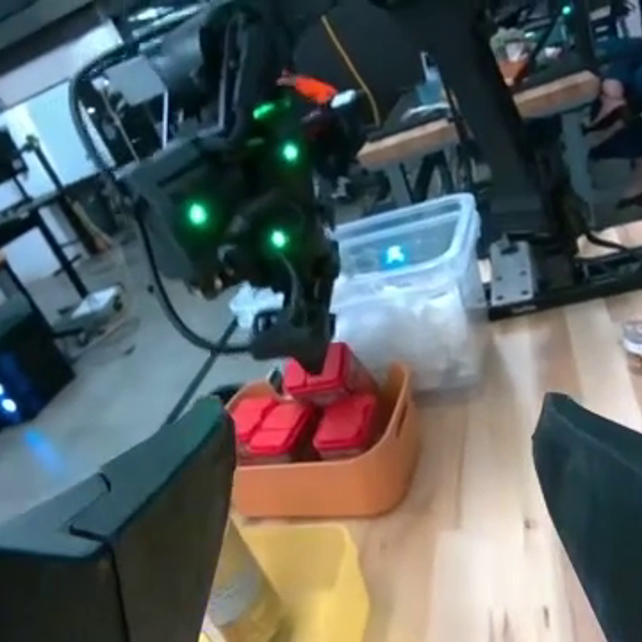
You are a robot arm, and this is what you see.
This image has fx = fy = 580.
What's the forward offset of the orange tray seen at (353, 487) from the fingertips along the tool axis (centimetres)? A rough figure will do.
Estimated 33 cm.
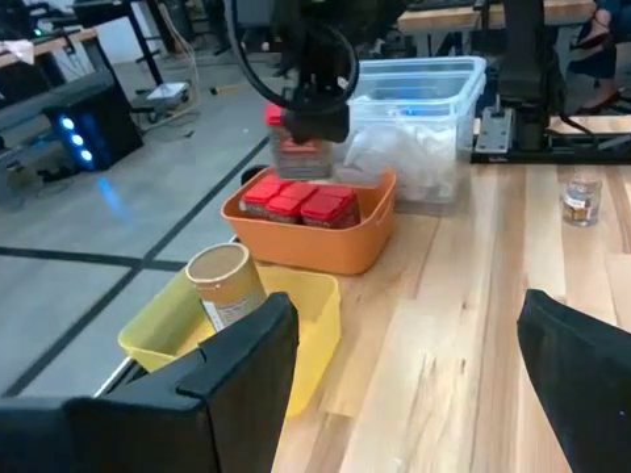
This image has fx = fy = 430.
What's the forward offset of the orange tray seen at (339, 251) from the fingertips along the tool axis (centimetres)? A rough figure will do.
Estimated 37 cm.
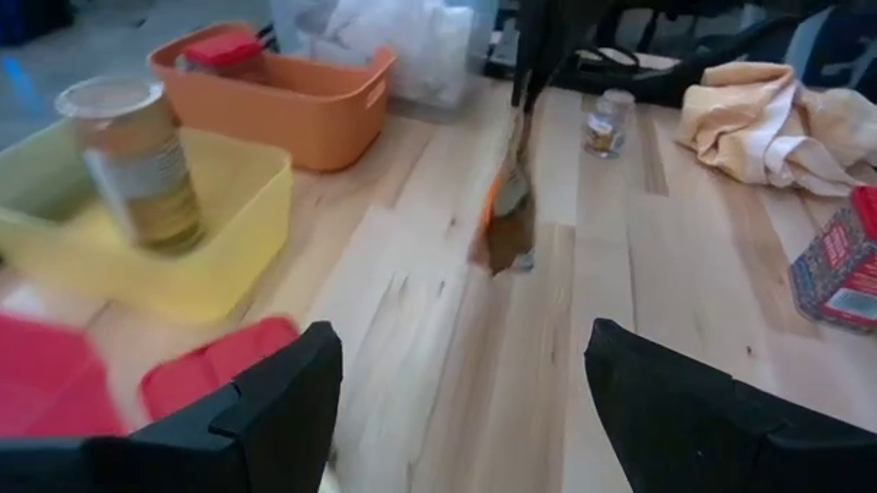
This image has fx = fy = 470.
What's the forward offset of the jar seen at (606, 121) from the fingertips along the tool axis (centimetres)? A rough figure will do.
Estimated 40 cm.
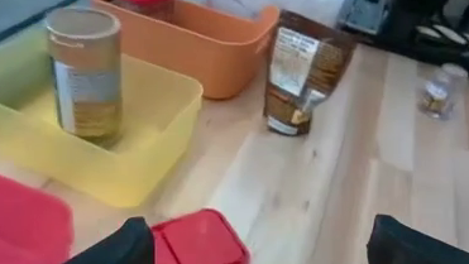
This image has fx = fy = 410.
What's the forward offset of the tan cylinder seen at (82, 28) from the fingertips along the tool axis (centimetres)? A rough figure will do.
Estimated 26 cm.
